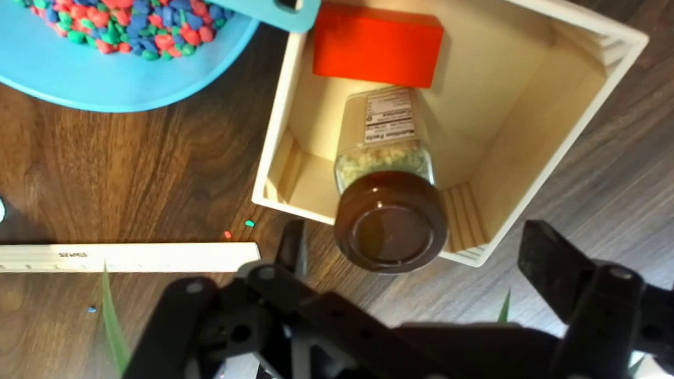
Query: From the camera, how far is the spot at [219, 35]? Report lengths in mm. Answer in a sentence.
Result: The camera is separated from the spot at [219, 35] by 179 millimeters.
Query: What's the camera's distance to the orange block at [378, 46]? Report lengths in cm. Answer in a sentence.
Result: In camera coordinates, the orange block at [378, 46] has a depth of 19.3 centimeters.
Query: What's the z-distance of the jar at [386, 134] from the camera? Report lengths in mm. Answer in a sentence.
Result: The jar at [386, 134] has a depth from the camera of 180 millimeters.
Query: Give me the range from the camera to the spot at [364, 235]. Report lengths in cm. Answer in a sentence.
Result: From the lens, the spot at [364, 235] is about 15.5 centimeters away.
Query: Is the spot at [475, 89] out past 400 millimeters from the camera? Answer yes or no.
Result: no
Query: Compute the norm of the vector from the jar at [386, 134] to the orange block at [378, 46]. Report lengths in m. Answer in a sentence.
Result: A string stretched from the jar at [386, 134] to the orange block at [378, 46] would measure 0.046 meters.
